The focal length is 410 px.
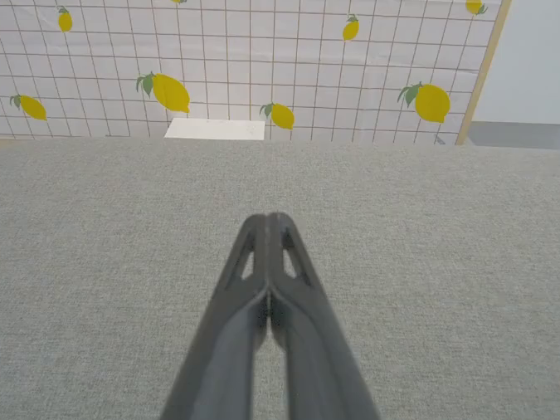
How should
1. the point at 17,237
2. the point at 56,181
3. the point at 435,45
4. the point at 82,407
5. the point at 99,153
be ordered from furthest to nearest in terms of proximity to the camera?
the point at 435,45 > the point at 99,153 > the point at 56,181 > the point at 17,237 > the point at 82,407

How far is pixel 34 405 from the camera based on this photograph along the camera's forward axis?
0.20 m

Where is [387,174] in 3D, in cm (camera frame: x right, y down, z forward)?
(10.1, -3.5, 39.2)

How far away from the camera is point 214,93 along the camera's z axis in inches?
35.96

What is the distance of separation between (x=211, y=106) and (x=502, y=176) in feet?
2.25

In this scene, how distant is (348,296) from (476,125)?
107.1 centimetres

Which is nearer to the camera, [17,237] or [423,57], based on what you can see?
[17,237]

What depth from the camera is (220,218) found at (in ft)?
1.07

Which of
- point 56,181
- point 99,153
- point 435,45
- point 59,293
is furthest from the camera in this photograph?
point 435,45

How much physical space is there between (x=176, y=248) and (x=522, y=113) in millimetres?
1168

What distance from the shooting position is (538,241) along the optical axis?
316 millimetres

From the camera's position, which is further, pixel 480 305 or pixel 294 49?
pixel 294 49

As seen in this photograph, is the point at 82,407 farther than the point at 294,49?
No

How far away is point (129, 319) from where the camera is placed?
248 mm

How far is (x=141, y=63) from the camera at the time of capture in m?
0.87

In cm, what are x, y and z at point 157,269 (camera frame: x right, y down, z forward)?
(-8.7, 4.1, 28.1)

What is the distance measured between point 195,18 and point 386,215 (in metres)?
0.67

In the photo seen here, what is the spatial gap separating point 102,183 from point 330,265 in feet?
0.74

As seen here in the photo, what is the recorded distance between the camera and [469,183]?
38.3 cm

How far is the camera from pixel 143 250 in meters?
0.29

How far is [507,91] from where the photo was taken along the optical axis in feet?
3.63

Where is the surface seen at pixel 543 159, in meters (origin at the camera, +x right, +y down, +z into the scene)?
(0.278, -0.054, 0.441)

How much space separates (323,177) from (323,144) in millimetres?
78
